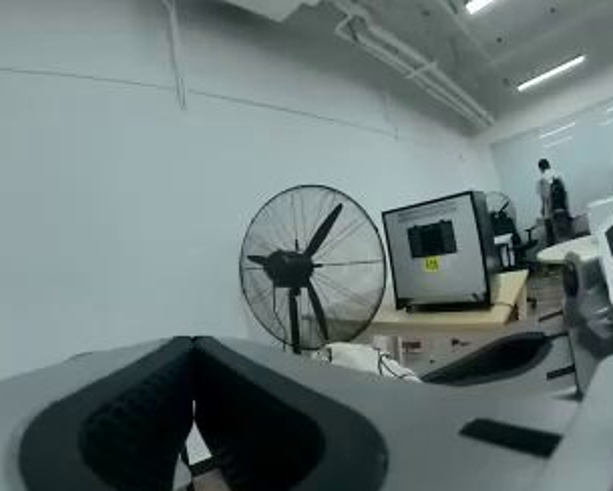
Relative to the camera, the surface at (x=53, y=67) sits at a depth of 0.970 meters.
As far as I can tell, the surface at (x=201, y=292) is 1.503 meters from the camera.
The camera sees the surface at (x=57, y=180) at a depth of 1.001 meters.
The surface at (x=25, y=300) is at a depth of 0.880 meters.
The segment joining the surface at (x=292, y=236) and the surface at (x=53, y=67) has a length of 1.519 meters.
From the lens, the surface at (x=292, y=236) is about 1.545 meters away.
A straight line from the surface at (x=33, y=57) to the surface at (x=31, y=95) would be 0.242 meters long.
